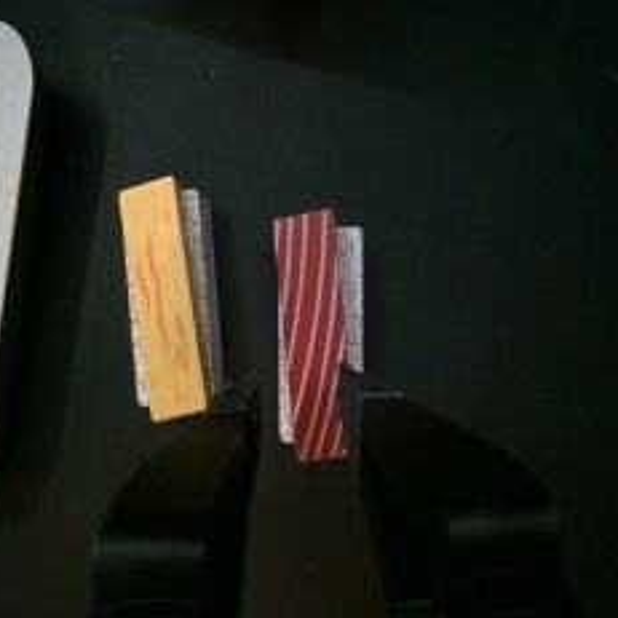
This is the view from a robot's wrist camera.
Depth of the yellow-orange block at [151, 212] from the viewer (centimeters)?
approximately 18 cm
